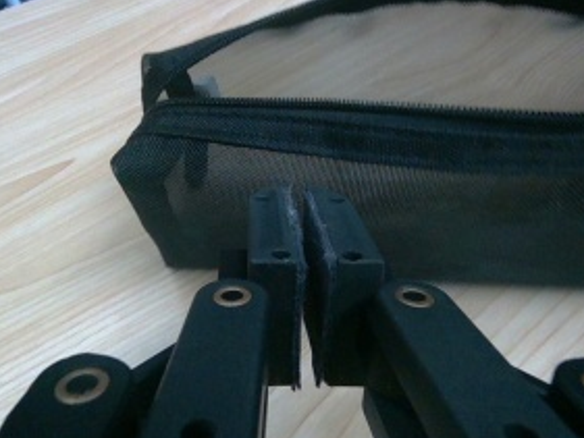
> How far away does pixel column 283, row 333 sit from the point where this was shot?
81 millimetres
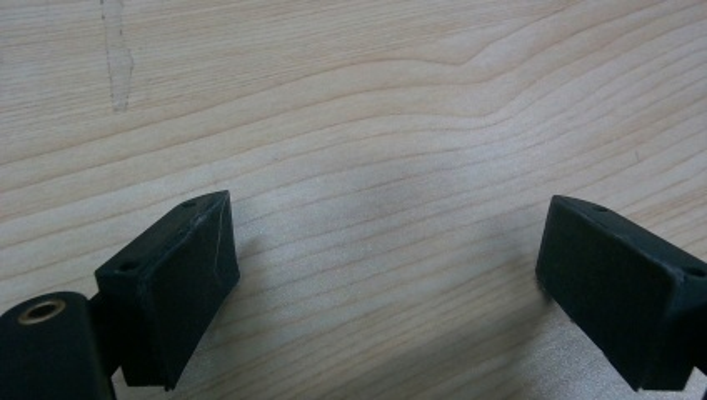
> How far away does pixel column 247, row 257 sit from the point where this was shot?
102 millimetres
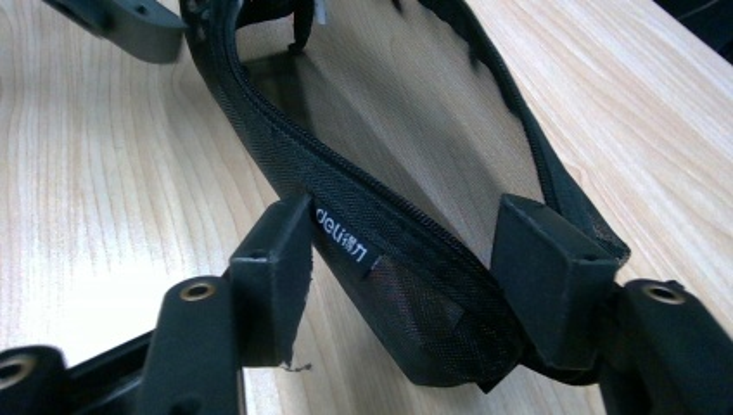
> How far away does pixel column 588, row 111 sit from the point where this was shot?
235 millimetres
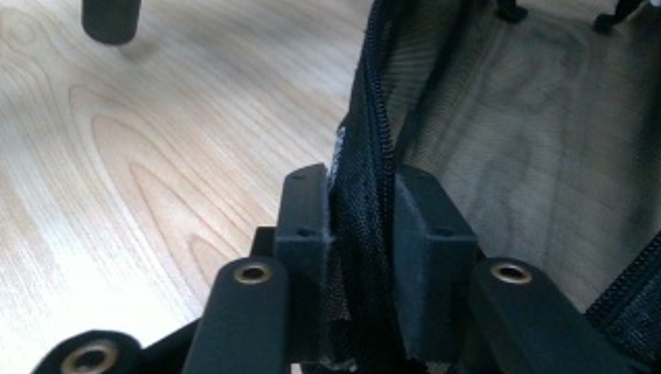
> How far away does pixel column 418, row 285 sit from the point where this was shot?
79 millimetres
